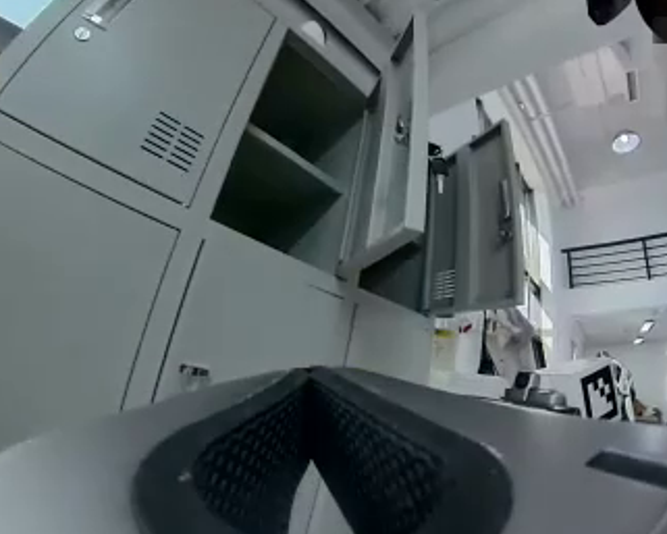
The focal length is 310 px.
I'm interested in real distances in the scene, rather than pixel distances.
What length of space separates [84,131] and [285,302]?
1.141 feet

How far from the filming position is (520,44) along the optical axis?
1183 millimetres

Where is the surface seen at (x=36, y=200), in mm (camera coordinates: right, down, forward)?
(-300, -58, 233)

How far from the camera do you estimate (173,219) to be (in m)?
0.343

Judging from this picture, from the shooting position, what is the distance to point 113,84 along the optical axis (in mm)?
281

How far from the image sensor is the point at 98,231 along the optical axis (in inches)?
11.09

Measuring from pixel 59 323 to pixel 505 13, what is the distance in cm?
196.5

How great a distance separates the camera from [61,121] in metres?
0.243

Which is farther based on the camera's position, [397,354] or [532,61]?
[532,61]

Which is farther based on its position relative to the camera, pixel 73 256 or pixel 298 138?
pixel 298 138

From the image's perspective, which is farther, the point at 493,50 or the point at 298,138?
the point at 493,50

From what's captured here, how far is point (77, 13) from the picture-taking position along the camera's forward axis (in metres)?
0.234

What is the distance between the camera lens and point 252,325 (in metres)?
0.419

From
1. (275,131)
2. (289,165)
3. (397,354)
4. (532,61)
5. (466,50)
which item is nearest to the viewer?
(289,165)

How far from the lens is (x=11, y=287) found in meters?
0.216

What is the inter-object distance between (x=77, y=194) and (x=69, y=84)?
0.133 m

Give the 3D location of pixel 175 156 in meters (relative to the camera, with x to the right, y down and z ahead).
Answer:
(-0.196, -0.135, 0.344)

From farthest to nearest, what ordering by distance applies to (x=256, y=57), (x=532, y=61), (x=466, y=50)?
1. (x=466, y=50)
2. (x=532, y=61)
3. (x=256, y=57)

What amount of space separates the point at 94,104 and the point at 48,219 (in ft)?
0.470

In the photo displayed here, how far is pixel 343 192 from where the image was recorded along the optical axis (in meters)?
0.597

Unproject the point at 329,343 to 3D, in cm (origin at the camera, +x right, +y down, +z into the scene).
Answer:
(-0.6, 12.9, 52.4)

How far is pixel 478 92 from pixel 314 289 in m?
1.534

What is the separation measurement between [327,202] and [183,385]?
43.0 cm
